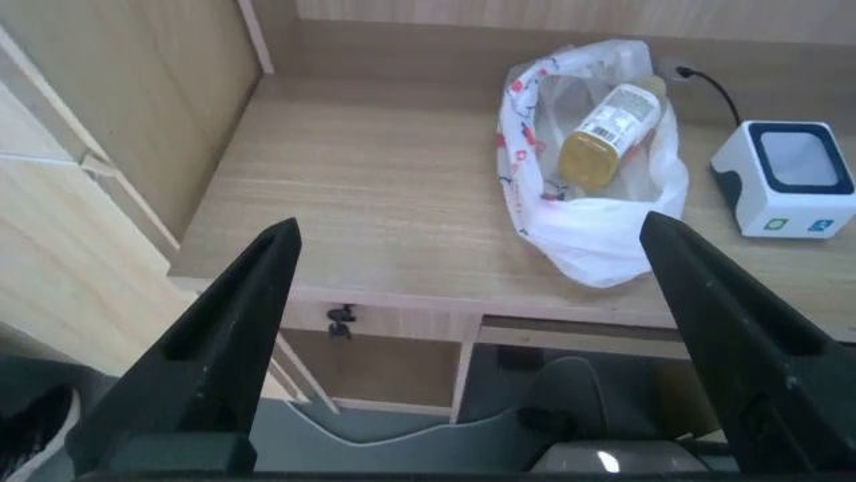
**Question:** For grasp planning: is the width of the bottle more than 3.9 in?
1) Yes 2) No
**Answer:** 2

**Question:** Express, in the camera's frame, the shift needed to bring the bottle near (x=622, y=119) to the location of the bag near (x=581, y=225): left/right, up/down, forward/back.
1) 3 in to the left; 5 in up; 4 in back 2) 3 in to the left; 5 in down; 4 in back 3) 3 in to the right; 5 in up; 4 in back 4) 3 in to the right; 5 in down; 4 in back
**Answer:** 2

